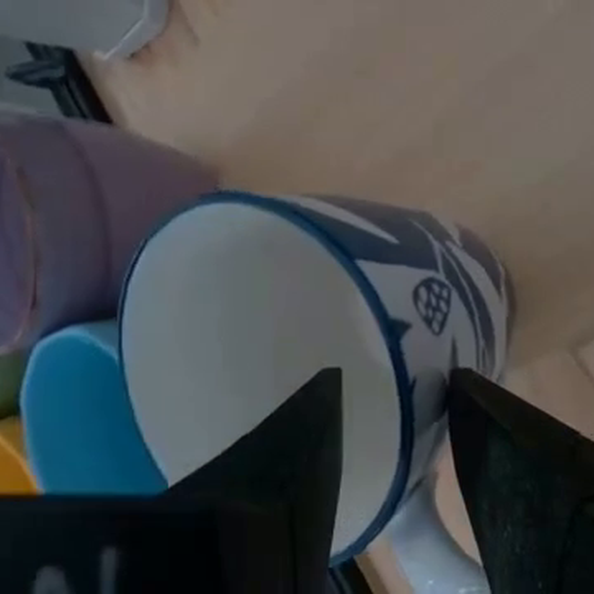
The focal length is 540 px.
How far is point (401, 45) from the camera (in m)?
0.196
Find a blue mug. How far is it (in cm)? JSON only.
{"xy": [86, 452], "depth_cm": 20.3}
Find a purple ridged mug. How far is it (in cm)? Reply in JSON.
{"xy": [47, 190], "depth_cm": 16.8}
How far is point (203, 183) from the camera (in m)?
0.238
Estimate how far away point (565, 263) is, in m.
0.178
